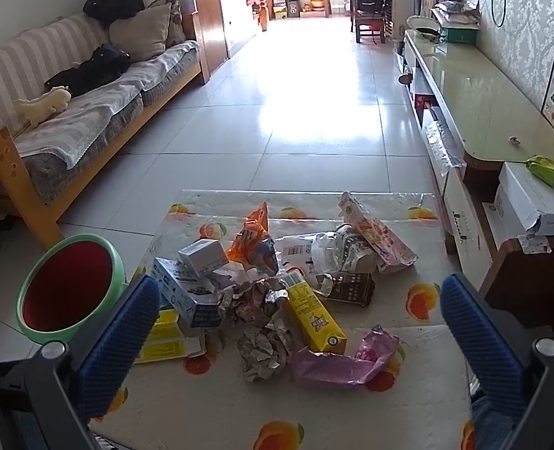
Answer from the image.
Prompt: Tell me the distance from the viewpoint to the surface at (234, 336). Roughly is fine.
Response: I'd say 48 cm.

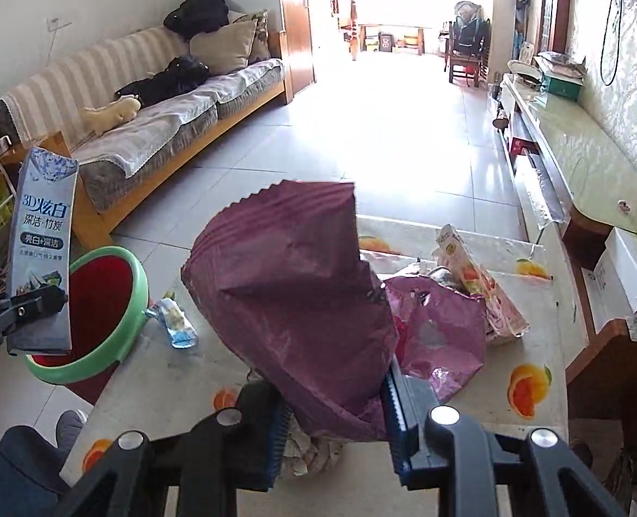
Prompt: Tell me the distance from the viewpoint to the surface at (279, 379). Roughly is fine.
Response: I'd say 9 cm.

